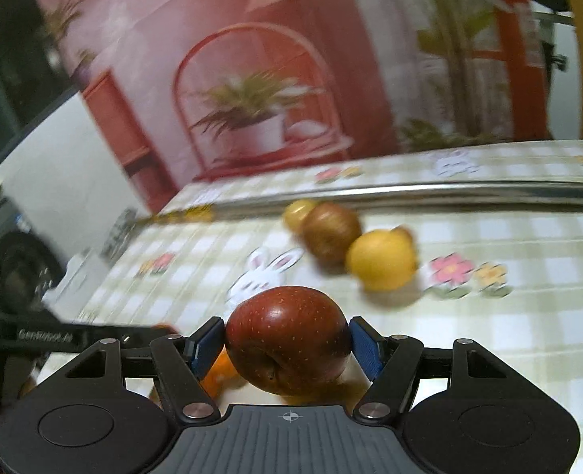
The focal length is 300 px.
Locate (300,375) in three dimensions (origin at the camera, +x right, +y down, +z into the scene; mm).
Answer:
(4, 59, 118)

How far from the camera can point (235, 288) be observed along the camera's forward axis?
0.356 metres

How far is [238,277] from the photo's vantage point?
0.371 metres

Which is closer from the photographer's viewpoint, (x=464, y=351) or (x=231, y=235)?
(x=464, y=351)

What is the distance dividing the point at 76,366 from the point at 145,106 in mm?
873

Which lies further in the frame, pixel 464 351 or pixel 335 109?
pixel 335 109

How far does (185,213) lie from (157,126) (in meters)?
0.419

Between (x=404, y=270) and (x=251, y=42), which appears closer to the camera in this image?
(x=404, y=270)

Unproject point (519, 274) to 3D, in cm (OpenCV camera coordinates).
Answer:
(21.5, 3.2, 21.9)

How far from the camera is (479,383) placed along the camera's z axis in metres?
0.059

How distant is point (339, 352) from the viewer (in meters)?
0.124

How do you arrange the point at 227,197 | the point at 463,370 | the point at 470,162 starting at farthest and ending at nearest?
the point at 227,197 → the point at 470,162 → the point at 463,370

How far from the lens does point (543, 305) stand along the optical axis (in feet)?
0.606

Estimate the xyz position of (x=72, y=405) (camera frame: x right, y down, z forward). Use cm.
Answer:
(-5.0, 3.7, 4.6)

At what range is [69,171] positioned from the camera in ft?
3.809

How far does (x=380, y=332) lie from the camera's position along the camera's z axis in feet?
0.794

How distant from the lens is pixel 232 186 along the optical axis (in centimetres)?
61.5

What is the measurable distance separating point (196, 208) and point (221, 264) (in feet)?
0.534

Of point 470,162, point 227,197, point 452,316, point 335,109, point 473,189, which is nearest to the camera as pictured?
point 452,316

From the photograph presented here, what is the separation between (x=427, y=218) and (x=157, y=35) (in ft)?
2.487

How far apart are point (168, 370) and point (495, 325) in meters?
0.241

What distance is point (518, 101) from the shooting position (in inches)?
18.90

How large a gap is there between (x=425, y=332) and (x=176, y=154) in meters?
0.834
